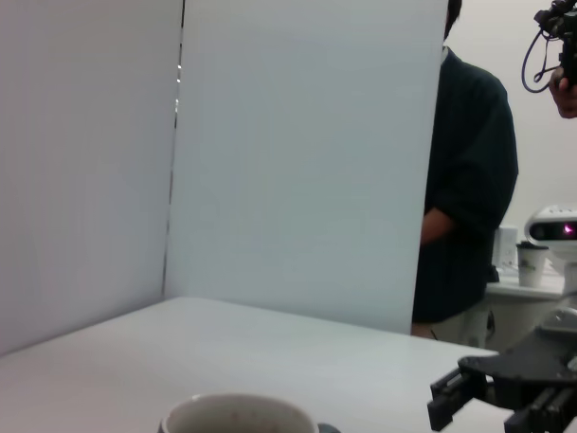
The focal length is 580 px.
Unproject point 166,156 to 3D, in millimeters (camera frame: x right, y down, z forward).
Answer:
(-197, -96, 930)

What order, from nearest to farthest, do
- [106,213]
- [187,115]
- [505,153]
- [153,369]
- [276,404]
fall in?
[276,404] < [153,369] < [106,213] < [187,115] < [505,153]

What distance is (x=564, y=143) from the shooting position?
1878 mm

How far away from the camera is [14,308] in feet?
2.099

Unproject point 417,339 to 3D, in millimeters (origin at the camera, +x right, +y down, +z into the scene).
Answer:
(184, 177, 830)

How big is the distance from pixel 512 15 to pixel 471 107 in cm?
75.1

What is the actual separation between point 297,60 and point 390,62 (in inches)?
5.64

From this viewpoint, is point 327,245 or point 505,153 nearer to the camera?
point 327,245

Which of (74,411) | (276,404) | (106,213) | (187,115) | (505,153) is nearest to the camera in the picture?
(276,404)

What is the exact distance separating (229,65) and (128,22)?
0.182 m

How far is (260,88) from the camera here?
0.915 meters

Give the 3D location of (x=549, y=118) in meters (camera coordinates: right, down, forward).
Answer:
(0.840, -0.315, 1.890)

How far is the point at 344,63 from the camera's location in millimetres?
880

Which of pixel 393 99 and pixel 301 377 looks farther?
pixel 393 99

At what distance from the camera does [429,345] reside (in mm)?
805

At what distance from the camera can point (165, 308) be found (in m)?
0.897

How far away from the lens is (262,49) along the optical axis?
2.985 ft

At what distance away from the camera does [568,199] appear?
6.170 ft

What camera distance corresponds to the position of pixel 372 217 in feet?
2.901

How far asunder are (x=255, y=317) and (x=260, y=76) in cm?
37.8

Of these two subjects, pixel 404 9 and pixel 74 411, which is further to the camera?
pixel 404 9

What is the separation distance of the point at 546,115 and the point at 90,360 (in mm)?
1708

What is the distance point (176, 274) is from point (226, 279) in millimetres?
90
